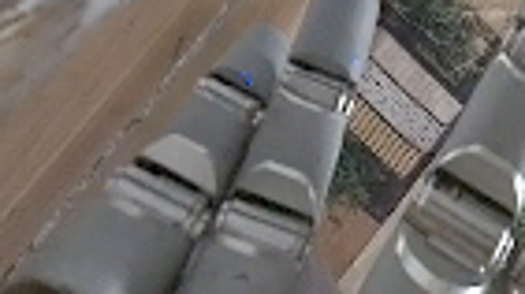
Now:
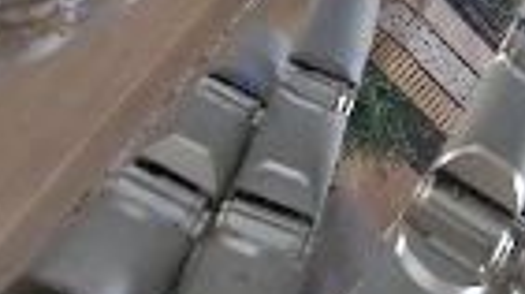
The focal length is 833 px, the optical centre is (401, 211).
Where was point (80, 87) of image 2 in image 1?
out of view
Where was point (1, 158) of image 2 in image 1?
out of view
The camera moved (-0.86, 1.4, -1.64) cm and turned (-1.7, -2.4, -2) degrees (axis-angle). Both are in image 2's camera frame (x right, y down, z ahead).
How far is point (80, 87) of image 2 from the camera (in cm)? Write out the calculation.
Match in image 1: out of view, so can't triangulate
Estimated depth: about 24.7 cm
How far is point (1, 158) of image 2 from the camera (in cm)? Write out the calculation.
Match in image 1: out of view, so can't triangulate
Estimated depth: about 22.9 cm
